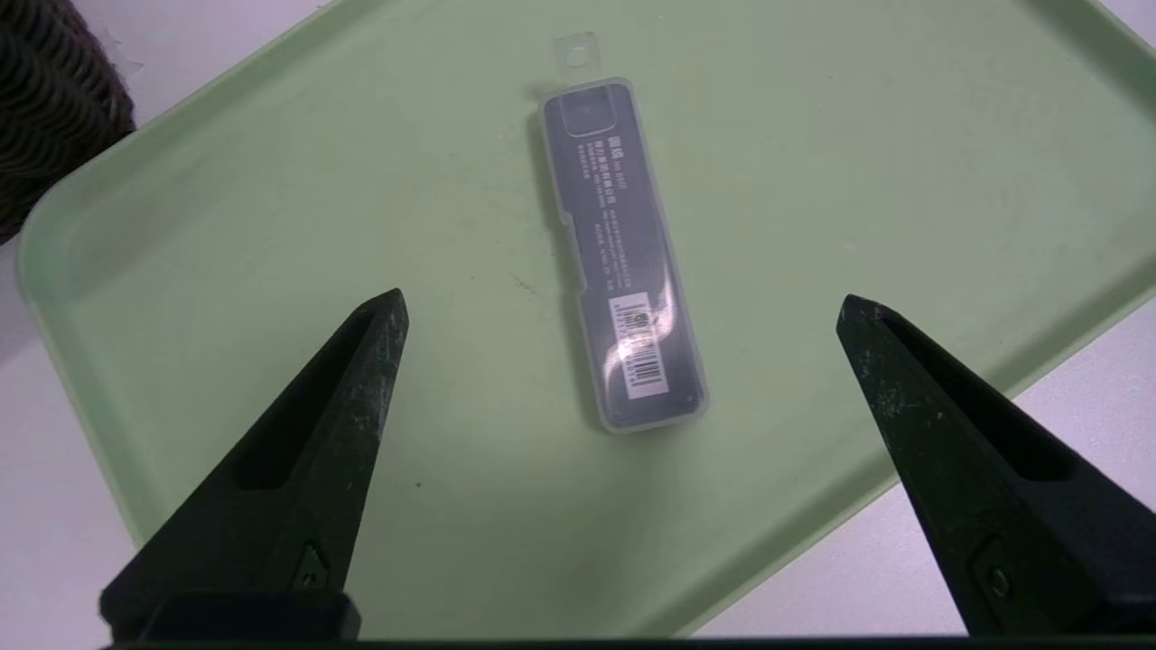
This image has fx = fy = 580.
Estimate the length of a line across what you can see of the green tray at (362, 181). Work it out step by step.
Real size ~ 38.4 cm
Opposite edges: (37, 319), (1120, 319)
Apparent size = 1120 - 37 = 1083 px
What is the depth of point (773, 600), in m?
0.19
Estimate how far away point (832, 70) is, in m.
0.22
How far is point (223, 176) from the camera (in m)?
0.24
